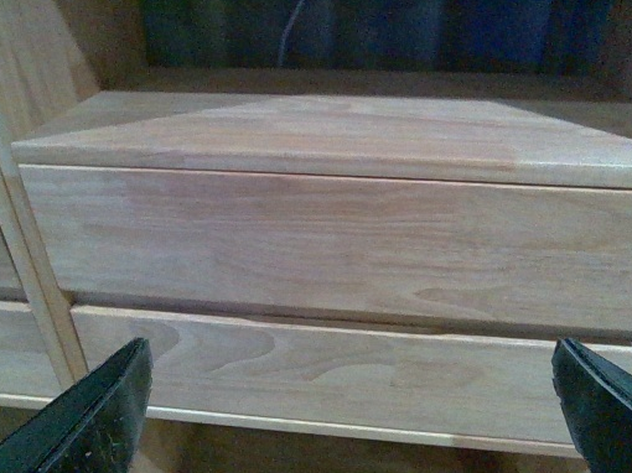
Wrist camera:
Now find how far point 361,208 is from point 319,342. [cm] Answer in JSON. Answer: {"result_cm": 15.6}
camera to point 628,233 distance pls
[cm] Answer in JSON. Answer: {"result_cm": 37.9}
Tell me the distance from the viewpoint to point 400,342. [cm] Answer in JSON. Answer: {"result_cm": 46.7}
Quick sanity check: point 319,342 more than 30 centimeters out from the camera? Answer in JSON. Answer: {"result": true}
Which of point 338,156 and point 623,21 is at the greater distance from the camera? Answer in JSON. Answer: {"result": "point 623,21"}
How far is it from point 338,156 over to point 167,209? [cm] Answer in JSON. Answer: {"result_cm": 15.2}
